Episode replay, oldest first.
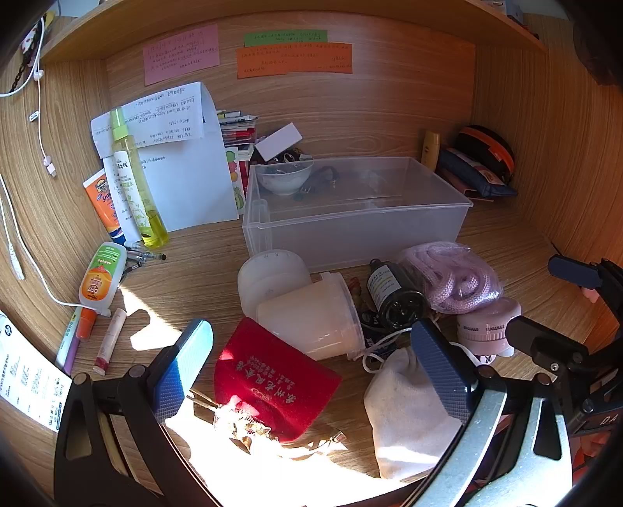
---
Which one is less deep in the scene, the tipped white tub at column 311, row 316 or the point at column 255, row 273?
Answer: tipped white tub at column 311, row 316
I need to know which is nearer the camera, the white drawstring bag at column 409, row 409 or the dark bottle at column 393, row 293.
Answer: white drawstring bag
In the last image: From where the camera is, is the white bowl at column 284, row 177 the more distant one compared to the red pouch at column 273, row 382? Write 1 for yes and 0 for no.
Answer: 1
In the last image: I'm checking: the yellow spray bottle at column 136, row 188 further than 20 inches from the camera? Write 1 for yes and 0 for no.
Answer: 0
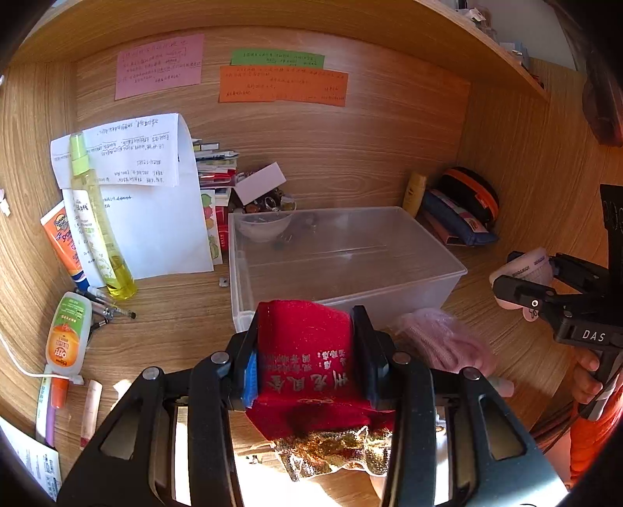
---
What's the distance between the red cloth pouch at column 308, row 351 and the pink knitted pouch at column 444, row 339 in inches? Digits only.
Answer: 7.0
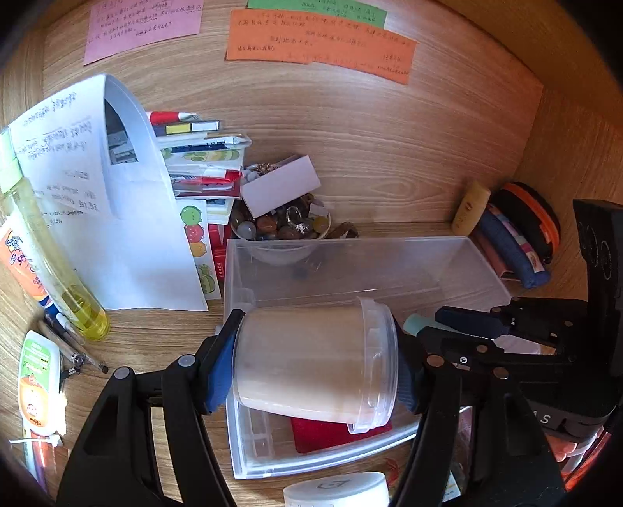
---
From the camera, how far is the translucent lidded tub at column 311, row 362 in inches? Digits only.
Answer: 3.3
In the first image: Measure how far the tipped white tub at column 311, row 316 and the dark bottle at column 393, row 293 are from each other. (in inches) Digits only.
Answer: 2.7
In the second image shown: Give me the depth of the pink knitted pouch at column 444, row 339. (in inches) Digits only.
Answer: 7.7
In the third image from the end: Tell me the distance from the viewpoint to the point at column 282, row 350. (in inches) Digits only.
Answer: 5.6
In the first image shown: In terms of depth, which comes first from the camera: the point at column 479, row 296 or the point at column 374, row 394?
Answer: point at column 374, row 394
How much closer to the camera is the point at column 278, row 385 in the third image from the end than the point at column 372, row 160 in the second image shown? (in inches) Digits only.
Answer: 11.8
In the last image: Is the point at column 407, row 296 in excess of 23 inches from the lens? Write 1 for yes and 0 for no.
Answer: 0
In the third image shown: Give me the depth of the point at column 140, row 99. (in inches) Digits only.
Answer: 6.6
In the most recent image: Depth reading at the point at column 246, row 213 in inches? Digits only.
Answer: 8.9
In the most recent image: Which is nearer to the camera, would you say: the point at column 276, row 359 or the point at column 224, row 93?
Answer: point at column 276, row 359
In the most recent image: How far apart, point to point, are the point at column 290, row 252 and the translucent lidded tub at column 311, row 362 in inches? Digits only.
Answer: 4.9
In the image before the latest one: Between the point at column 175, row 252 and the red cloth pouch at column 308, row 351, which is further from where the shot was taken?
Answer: point at column 175, row 252
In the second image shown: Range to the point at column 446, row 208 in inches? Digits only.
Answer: 16.4
